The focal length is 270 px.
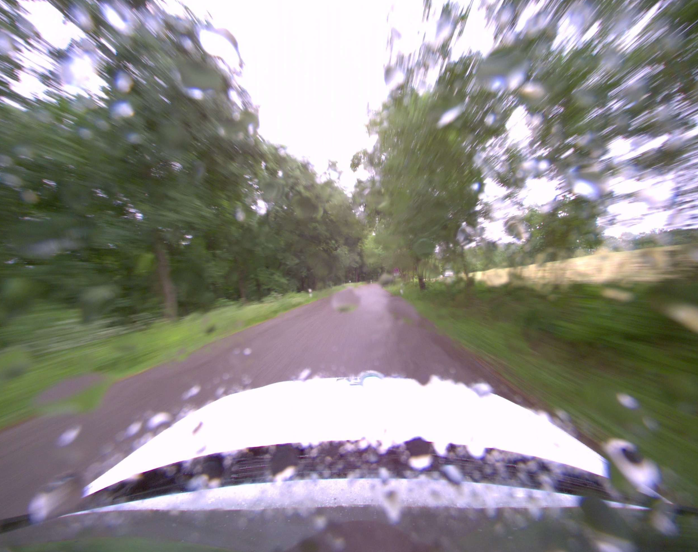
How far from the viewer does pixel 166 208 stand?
11.4m

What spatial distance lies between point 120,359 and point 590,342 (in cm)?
858

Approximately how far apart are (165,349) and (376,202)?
6.11m

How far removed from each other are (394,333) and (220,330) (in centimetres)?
544

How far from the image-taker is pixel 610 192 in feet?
29.5

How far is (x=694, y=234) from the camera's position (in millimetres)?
4129

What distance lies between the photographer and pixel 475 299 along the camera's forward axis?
1155 cm

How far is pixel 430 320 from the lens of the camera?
9.42m

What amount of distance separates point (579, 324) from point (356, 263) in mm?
65731

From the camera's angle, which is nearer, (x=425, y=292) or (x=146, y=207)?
(x=146, y=207)

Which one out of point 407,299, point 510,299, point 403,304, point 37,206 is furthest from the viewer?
point 37,206

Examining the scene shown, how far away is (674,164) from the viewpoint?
11.5ft

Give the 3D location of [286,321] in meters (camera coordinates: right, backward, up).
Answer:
(-2.29, -10.13, -1.66)

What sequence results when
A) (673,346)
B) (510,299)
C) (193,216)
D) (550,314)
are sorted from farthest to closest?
(193,216), (510,299), (550,314), (673,346)

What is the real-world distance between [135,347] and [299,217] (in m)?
22.7

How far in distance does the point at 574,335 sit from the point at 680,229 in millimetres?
2029

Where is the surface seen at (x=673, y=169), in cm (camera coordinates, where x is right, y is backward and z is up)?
(434, -354, 141)

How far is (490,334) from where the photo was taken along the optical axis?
713 cm

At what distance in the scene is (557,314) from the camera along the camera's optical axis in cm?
567

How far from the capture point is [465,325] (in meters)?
7.64

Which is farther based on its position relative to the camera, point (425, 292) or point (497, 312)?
point (425, 292)

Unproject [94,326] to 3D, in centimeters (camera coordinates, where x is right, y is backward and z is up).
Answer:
(-500, -550, -99)

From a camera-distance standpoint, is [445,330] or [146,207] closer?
[445,330]
